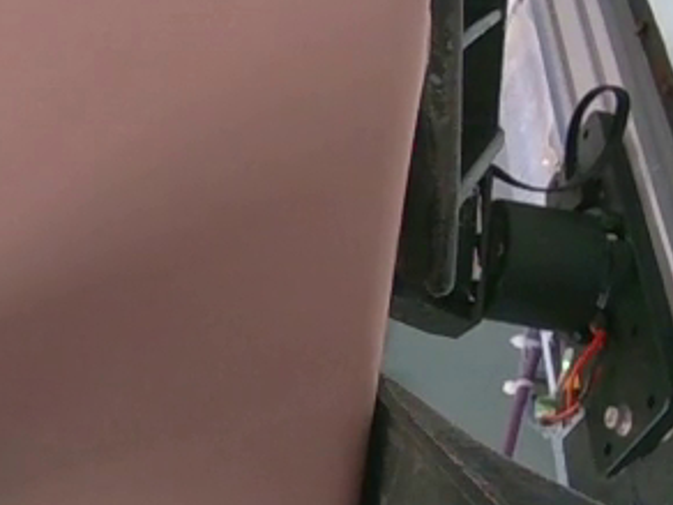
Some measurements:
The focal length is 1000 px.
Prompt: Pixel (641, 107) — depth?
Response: Around 55.9 cm.

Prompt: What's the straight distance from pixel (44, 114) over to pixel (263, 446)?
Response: Around 4.9 cm.

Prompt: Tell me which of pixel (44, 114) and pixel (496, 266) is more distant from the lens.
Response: Pixel (496, 266).

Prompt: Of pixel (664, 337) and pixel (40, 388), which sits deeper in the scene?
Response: Pixel (664, 337).

